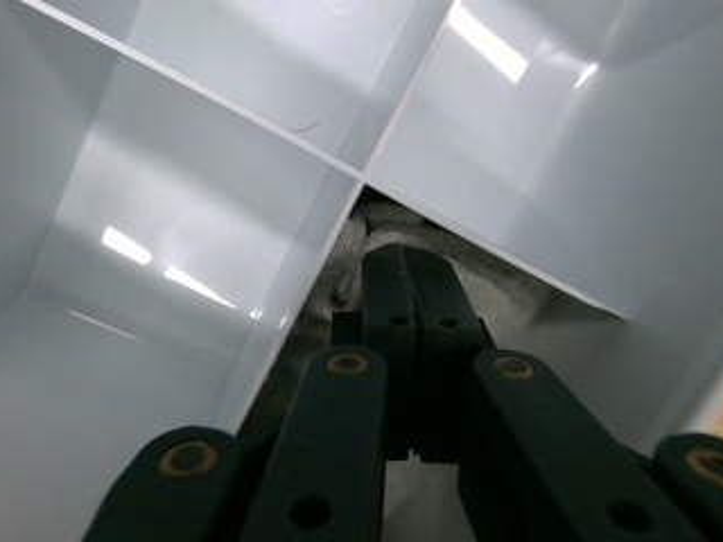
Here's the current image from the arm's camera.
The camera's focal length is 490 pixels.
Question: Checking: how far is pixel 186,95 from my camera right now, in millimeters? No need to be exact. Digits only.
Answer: 127

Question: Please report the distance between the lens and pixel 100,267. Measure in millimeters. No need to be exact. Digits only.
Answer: 136

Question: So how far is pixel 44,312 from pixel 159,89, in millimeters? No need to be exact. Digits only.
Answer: 68

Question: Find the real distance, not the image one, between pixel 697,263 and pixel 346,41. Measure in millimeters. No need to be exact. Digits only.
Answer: 97

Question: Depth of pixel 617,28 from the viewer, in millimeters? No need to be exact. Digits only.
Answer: 137

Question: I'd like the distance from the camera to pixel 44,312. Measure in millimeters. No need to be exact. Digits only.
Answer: 132

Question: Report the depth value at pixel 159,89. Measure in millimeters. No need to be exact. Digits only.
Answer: 126

